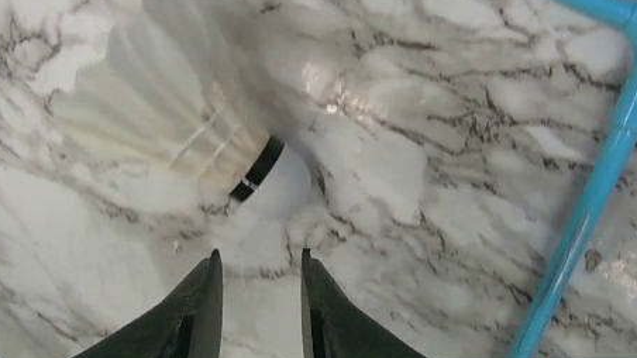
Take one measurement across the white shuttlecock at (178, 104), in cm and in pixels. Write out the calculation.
Real span ≈ 8.5 cm
Endpoints: (107, 44), (299, 205)
Span in the image = √((299 - 107)² + (205 - 44)²) = 251 px
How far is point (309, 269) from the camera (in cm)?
13.2
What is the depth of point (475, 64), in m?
0.17
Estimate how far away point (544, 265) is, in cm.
17.6
